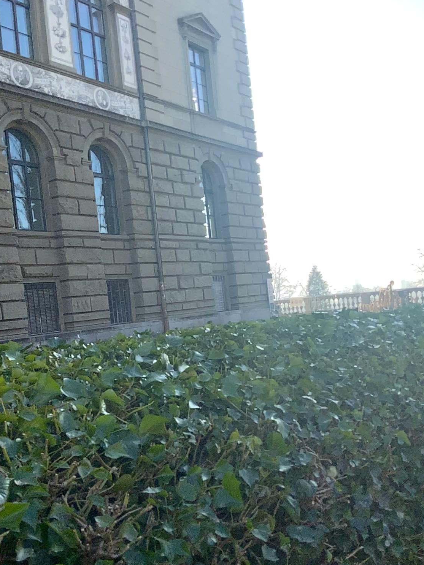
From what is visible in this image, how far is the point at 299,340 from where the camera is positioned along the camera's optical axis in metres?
2.48

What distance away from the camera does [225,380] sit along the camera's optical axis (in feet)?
5.41

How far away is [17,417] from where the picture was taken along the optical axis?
1034 millimetres

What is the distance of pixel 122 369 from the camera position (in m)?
1.46

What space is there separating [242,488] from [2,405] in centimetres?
58

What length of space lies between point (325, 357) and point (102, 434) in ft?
4.40

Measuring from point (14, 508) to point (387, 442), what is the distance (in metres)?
1.35

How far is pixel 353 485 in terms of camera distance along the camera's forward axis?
1598 millimetres

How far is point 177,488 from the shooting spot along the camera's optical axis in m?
1.11

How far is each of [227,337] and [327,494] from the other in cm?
82

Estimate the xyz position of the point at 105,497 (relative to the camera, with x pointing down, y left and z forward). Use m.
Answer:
(0.37, 0.18, 1.03)

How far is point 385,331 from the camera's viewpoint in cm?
302

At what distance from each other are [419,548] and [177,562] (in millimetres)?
1318

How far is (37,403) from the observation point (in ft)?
3.67

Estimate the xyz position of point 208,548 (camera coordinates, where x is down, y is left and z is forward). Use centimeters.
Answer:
(49, 1, 110)

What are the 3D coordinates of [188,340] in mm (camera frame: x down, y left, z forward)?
(198, 81, 2040)

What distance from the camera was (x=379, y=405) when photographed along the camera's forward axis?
6.76ft
